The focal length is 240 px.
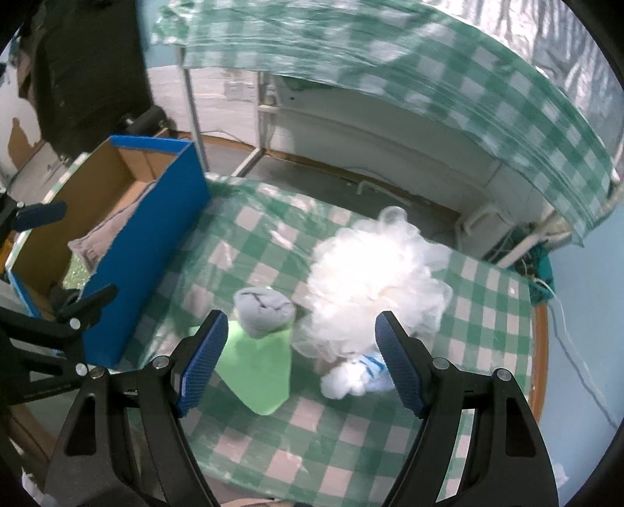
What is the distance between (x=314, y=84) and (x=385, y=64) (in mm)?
474

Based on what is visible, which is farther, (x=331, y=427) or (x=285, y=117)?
(x=285, y=117)

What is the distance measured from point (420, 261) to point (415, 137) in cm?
66.6

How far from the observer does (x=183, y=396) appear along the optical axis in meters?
0.06

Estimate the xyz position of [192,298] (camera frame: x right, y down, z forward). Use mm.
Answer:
(-136, 57, 273)

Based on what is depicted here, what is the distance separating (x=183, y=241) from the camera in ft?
1.04

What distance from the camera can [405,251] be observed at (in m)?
0.22

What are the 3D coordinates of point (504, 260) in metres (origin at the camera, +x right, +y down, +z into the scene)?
(0.539, 0.020, 0.477)

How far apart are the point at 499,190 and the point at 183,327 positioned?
3.152 ft

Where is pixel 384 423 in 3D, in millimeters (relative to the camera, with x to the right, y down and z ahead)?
(100, 209, 228)

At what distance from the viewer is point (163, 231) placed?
0.904 feet

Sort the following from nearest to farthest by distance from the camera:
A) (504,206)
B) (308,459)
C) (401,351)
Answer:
1. (401,351)
2. (308,459)
3. (504,206)

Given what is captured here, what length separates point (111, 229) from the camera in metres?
0.26

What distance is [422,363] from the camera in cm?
7.1

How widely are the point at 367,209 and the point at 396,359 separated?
857 millimetres

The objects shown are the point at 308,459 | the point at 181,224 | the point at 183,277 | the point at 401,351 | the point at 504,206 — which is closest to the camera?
the point at 401,351

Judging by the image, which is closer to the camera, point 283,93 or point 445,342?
point 445,342

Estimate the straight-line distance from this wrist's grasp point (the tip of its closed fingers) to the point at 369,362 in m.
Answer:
0.15

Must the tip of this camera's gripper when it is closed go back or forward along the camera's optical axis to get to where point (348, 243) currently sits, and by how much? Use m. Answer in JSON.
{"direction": "forward", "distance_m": 0.109}

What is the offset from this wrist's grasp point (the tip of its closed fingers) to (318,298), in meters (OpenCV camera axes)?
(0.015, 0.011, 0.116)

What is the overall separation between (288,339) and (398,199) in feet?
2.73

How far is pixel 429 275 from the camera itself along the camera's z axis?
22.3 centimetres

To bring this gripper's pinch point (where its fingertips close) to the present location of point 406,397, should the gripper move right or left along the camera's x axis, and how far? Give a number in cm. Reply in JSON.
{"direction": "right", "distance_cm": 3.6}

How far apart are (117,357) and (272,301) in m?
0.23

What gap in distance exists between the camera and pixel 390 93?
10.87 inches

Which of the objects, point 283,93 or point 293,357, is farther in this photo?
point 283,93

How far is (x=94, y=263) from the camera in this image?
0.24m
